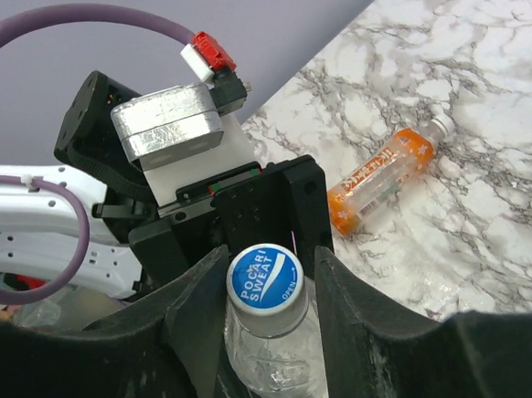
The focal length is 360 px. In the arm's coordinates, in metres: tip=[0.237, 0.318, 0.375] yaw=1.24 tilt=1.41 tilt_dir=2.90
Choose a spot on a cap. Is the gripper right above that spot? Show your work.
Cap: pixel (266, 290)
Where the gripper would land: (270, 255)
Offset right in the picture: about 0.004 m
Offset up in the picture: about -0.019 m
Picture right, in the arm's axes = (cos(yaw), sin(yaw)) = (cos(1.24), sin(1.24)) = (0.325, 0.946)
Picture up, in the arm's axes = (-sin(yaw), cos(yaw)) = (-0.946, 0.325)
Move = offset right * picture right + offset up * picture up = 0.004 * (0.325, 0.946) + (-0.019) * (-0.946, 0.325) = (0.019, -0.002) m
New position = tip + move = (0.237, 0.318) + (0.019, -0.002) = (0.256, 0.316) m
Length of the move = sqrt(0.019^2 + (-0.002)^2) = 0.019 m
Lined up (within 0.02 m)? 0.019 < 0.02, so yes
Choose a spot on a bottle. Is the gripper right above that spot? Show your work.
Bottle: pixel (406, 155)
Where the gripper would land: (270, 255)
Offset right in the picture: about 0.041 m
Offset up in the picture: about 0.241 m
Picture right, in the arm's axes = (cos(yaw), sin(yaw)) = (cos(1.24), sin(1.24)) = (0.325, 0.946)
Picture up, in the arm's axes = (-sin(yaw), cos(yaw)) = (-0.946, 0.325)
Move = offset right * picture right + offset up * picture up = 0.041 * (0.325, 0.946) + 0.241 * (-0.946, 0.325) = (-0.215, 0.117) m
New position = tip + move = (0.237, 0.318) + (-0.215, 0.117) = (0.022, 0.435) m
Length of the move = sqrt((-0.215)^2 + 0.117^2) = 0.245 m
Lined up (within 0.02 m)? 0.245 >= 0.02, so no
